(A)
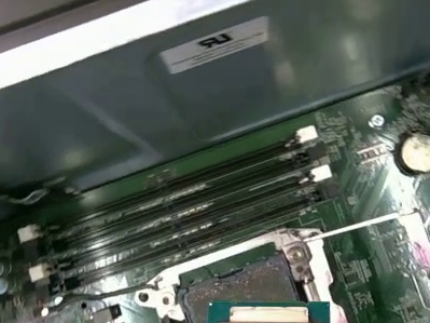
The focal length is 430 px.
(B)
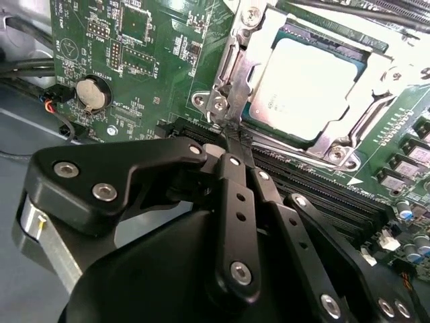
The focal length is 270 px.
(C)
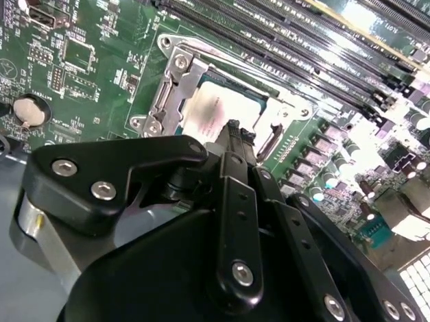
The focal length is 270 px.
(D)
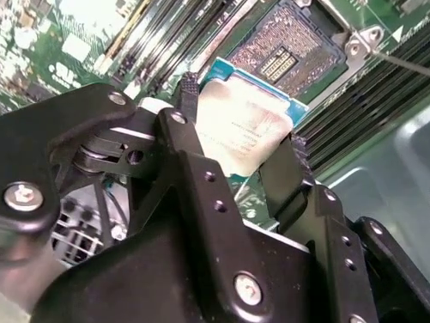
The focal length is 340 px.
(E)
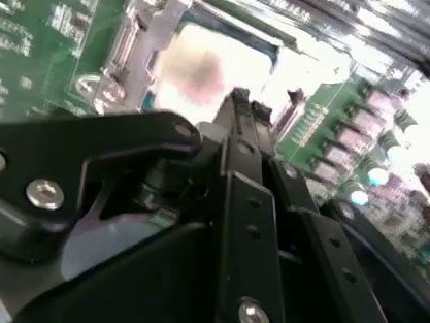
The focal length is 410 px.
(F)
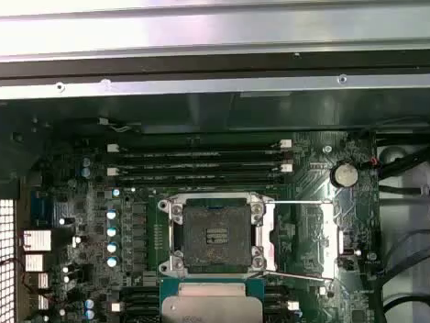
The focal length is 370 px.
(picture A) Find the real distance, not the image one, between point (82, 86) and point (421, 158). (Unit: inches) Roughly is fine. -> 7 inches
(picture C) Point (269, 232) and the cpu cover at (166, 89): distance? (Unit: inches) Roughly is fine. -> 4 inches
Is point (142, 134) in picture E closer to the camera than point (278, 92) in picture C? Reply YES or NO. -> YES
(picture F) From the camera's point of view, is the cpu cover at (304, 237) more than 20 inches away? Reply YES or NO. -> NO
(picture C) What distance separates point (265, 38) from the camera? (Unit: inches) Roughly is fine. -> 6 inches
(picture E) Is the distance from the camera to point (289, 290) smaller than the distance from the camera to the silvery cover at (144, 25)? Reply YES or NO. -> YES
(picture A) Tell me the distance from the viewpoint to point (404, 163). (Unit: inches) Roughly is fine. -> 8 inches
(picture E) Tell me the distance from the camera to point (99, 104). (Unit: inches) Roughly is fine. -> 7 inches
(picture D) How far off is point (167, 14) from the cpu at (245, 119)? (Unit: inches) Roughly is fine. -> 3 inches
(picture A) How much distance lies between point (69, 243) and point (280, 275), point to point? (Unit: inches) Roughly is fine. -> 4 inches
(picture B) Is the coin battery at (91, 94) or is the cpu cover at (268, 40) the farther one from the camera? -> The coin battery
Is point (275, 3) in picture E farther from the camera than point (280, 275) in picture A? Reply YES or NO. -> NO
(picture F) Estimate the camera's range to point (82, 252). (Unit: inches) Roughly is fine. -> 12 inches
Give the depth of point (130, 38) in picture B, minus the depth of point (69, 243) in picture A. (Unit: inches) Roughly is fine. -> -3 inches
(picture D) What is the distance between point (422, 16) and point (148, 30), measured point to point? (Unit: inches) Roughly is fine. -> 6 inches
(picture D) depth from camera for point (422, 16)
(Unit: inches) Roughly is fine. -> 7 inches
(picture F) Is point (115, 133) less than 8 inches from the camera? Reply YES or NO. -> NO
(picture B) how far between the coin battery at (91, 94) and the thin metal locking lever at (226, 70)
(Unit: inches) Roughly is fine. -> 3 inches
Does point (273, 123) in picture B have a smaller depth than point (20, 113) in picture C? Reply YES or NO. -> YES
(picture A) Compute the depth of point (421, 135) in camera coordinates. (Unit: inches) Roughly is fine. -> 8 inches
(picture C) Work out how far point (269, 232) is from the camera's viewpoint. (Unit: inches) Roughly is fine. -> 4 inches
